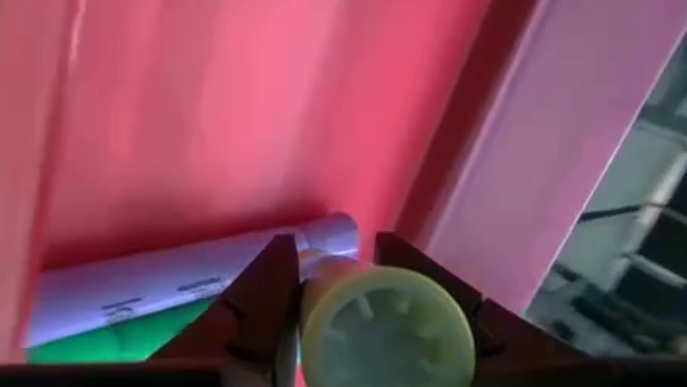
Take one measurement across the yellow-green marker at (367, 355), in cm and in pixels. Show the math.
Actual span ≈ 2.1 cm
Opposite edges: (302, 355), (475, 355)
Apparent span = 475 - 302 = 173 px
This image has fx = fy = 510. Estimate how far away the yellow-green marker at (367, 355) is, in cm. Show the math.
Distance from the camera = focal length · actual span / apparent span = 510 · 2.1 / 173 = 6.2 cm
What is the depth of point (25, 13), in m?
0.103
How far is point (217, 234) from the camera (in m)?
0.165
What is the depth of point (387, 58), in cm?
17.6
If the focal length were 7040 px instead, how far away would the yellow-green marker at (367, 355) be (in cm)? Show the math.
Distance from the camera = focal length · actual span / apparent span = 7040 · 2.1 / 173 = 85.5 cm
